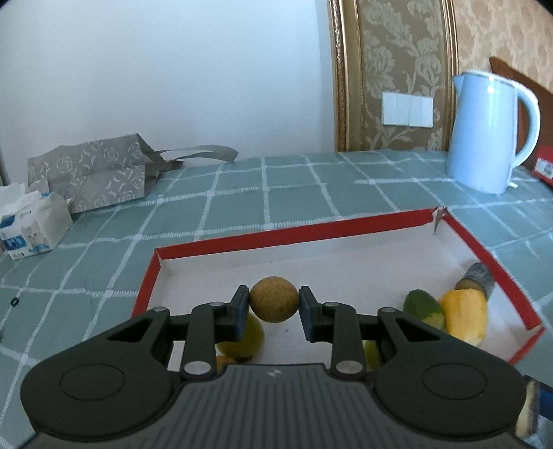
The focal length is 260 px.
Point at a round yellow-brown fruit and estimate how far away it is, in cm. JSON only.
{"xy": [273, 298], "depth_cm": 13.3}
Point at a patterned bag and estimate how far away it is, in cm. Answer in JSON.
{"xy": [96, 173], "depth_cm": 38.9}
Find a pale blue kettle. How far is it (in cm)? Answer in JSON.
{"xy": [483, 159], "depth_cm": 35.3}
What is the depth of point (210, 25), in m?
0.500
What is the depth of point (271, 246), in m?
0.252
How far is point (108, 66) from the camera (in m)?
0.510
